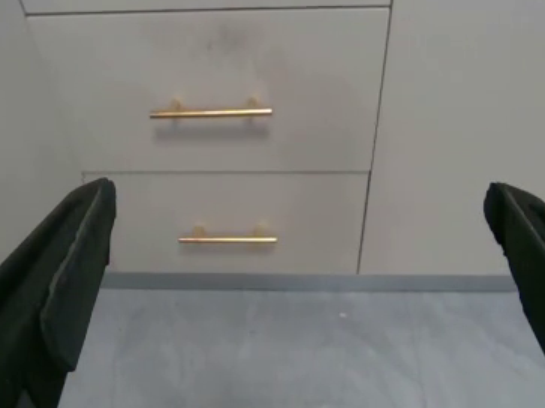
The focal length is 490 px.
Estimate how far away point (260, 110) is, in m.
0.57
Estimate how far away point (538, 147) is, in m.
0.61
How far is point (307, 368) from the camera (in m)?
0.79
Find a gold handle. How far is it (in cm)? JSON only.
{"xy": [174, 111], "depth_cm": 59.2}
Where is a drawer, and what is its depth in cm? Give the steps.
Position in the image: (295, 59)
Opposite edges: (59, 91), (379, 89)
Size in the image = √((379 − 59)² + (91 − 89)²) = 320 px
True size ≈ 38.2 cm
Depth = focal length × true size ÷ size in the image = 490 × 38.2 ÷ 320 = 58.5 cm
